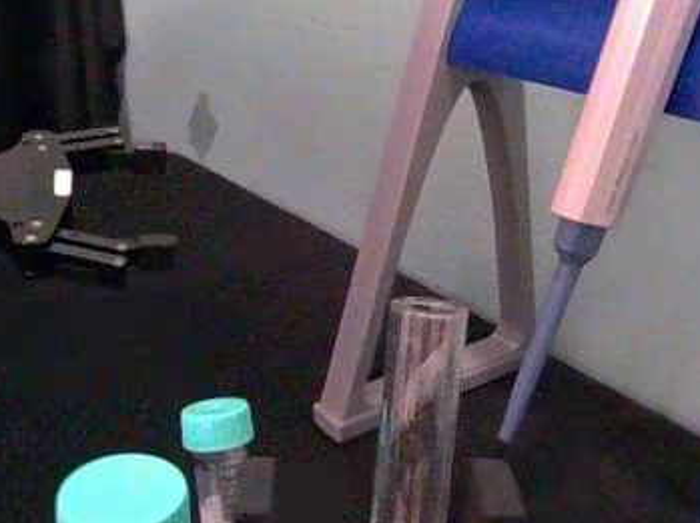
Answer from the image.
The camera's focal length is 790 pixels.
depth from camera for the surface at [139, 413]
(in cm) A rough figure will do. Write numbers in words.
forty-five centimetres

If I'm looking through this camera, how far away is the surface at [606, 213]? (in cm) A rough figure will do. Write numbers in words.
twenty-nine centimetres

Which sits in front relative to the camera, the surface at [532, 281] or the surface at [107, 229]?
the surface at [532, 281]

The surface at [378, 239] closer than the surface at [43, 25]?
yep

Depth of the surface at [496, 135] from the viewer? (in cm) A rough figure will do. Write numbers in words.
forty-four centimetres

